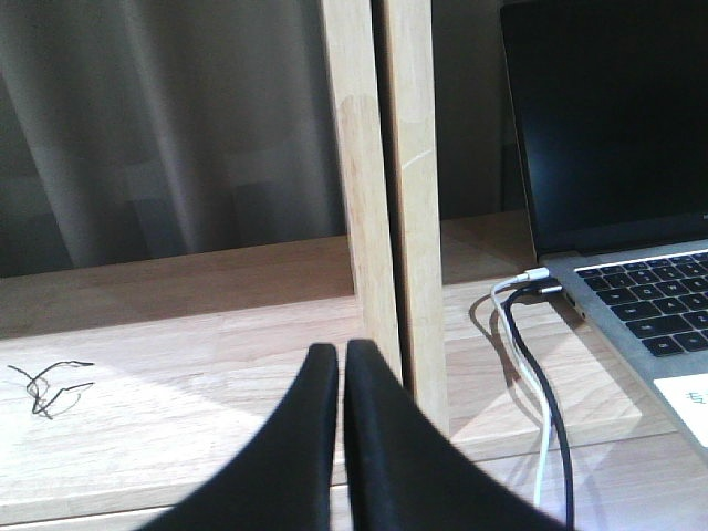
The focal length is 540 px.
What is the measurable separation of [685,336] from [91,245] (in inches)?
22.97

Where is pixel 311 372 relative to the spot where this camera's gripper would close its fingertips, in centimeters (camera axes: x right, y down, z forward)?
(-0.6, -0.6, -2.0)

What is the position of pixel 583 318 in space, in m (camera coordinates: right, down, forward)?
(0.173, 0.053, 0.391)

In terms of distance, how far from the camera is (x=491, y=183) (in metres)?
0.646

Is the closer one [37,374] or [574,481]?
[574,481]

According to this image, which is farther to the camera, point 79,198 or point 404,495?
point 79,198

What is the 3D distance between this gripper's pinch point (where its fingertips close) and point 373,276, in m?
0.144

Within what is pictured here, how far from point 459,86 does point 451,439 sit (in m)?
0.399

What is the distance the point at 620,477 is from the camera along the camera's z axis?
0.339 meters

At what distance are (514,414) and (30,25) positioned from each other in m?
0.562

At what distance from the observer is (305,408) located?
0.088m

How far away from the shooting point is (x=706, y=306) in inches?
14.92

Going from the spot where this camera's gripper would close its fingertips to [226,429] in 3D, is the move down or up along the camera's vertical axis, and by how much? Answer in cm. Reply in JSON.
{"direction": "down", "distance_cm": 8.7}

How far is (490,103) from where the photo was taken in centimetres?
60.4

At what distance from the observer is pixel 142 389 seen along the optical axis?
38.7cm

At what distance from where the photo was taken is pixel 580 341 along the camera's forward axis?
382 millimetres

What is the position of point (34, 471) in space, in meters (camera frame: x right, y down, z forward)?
(-0.183, 0.137, 0.331)

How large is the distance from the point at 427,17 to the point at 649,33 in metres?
0.336

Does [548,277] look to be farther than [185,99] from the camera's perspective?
No

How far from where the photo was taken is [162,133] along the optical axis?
1.974 ft

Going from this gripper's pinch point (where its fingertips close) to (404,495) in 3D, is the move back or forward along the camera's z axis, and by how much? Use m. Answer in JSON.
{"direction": "back", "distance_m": 0.056}

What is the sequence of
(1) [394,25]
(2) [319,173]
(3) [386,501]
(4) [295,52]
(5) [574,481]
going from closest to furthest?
(3) [386,501] → (1) [394,25] → (5) [574,481] → (4) [295,52] → (2) [319,173]

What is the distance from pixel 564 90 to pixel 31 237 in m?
0.601

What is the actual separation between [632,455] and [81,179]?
22.87 inches

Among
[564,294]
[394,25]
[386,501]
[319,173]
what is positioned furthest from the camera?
[319,173]

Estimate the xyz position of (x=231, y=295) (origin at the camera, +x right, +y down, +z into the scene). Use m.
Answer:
(-0.098, 0.048, 0.495)

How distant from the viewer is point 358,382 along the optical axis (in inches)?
3.80
